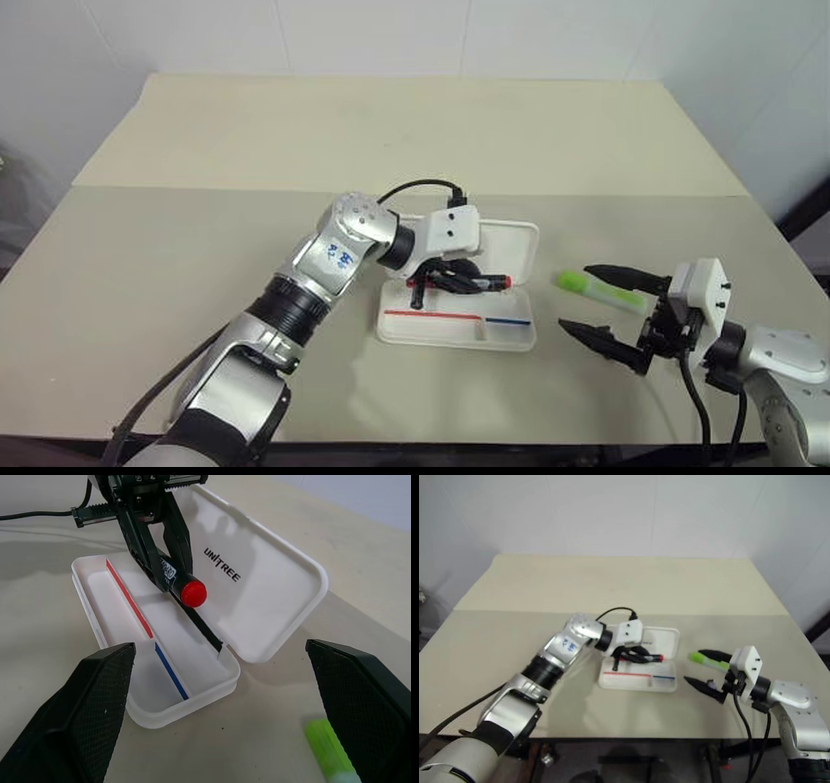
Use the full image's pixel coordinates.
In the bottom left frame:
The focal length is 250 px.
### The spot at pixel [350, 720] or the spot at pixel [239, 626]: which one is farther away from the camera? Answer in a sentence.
It would be the spot at pixel [239, 626].

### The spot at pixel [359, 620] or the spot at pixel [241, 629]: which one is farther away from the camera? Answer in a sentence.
It would be the spot at pixel [359, 620].

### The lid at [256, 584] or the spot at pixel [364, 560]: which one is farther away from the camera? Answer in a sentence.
It would be the spot at pixel [364, 560].

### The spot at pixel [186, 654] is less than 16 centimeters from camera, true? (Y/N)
N

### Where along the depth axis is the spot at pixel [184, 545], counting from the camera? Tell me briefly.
Roughly 20.2 centimeters from the viewpoint.

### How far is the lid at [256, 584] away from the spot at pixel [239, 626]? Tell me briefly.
Best guess: 3.7 centimeters.

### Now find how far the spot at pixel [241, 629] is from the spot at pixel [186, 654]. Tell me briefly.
Close to 5.2 centimeters.

